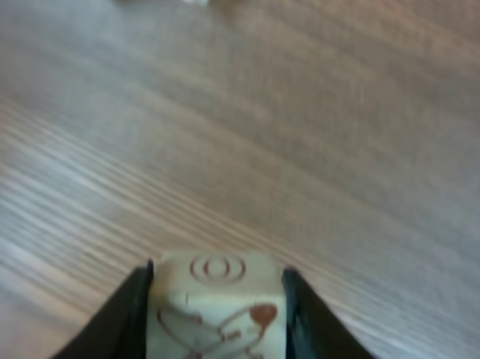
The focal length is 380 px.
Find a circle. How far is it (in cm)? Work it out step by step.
Pixel: (216, 269)
Opposite edges: (190, 270), (245, 270)
Span in pixels = 245 − 190 = 55 px
Physical span ≈ 1.2 cm
Depth = focal length × physical span ÷ span in pixels = 380 × 1.2 ÷ 55 = 8.3 cm
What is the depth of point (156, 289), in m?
0.079
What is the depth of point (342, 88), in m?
0.198
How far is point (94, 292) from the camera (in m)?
0.254
